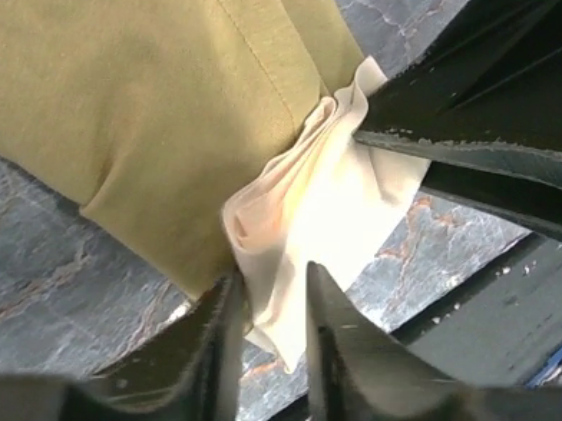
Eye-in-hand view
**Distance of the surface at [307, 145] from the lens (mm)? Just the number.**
162

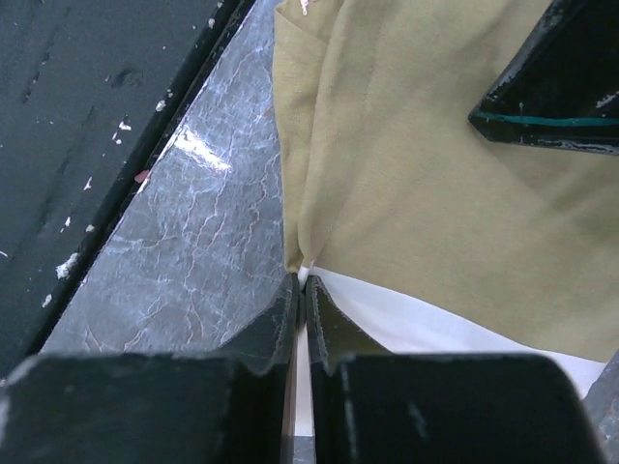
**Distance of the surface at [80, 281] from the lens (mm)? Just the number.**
149

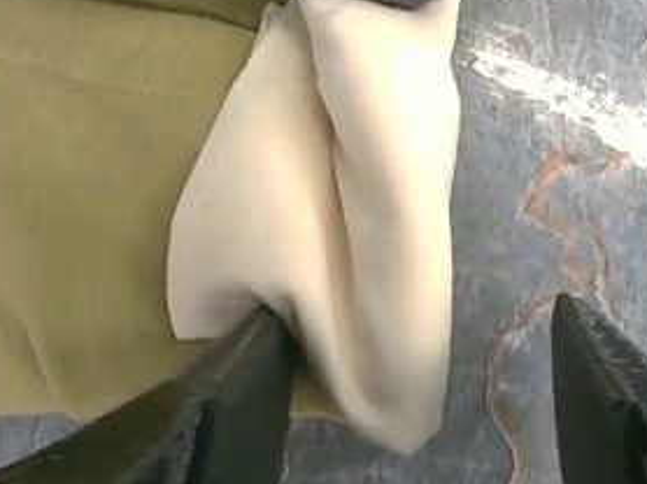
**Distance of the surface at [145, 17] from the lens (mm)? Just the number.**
152

